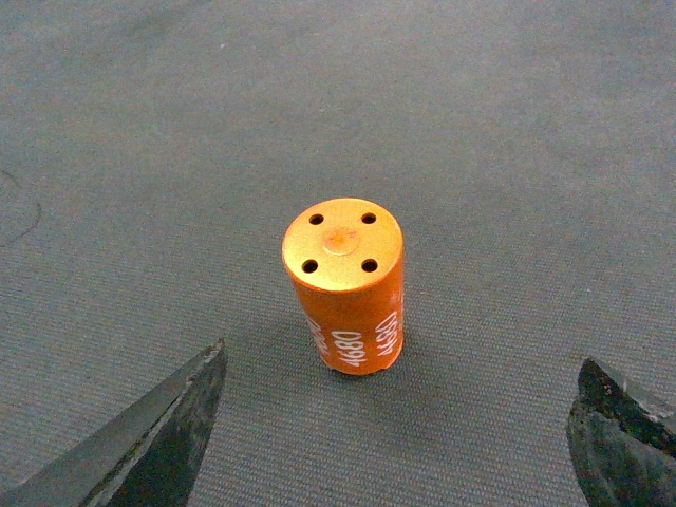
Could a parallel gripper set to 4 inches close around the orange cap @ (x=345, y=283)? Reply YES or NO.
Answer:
YES
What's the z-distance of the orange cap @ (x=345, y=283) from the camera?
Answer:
The camera is 5.9 inches from the orange cap @ (x=345, y=283).
